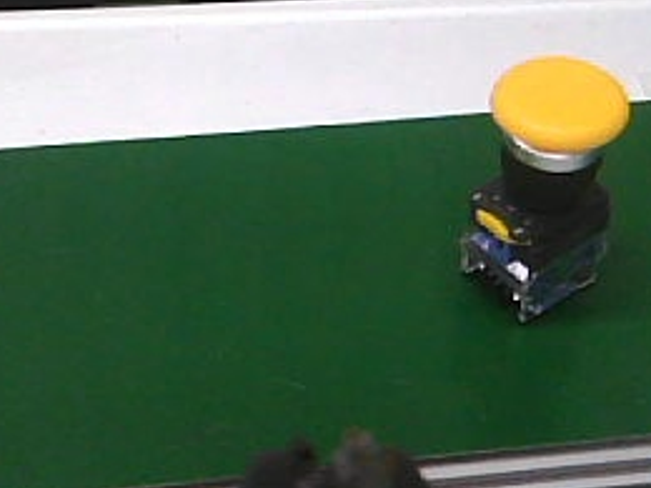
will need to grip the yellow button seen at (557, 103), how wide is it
3.7 centimetres
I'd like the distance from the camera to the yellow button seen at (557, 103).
33.5 centimetres
